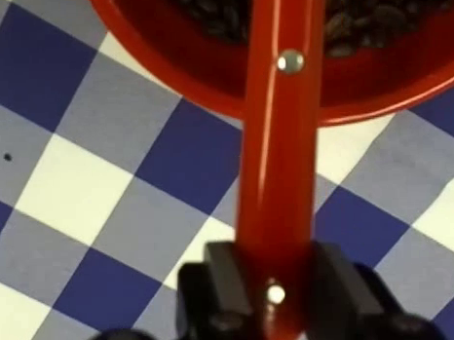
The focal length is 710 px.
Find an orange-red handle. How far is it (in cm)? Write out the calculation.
Location: (287, 13)
Edges: (242, 152), (315, 157)
Size in the image = sqrt((315 - 242)^2 + (157 - 152)^2) = 73 px
Actual size ≈ 1.6 cm
Depth = focal length * actual size / size in the image = 710 * 1.6 / 73 = 15.6 cm
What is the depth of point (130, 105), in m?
0.311
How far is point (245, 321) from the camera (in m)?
0.130
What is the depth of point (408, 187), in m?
0.317
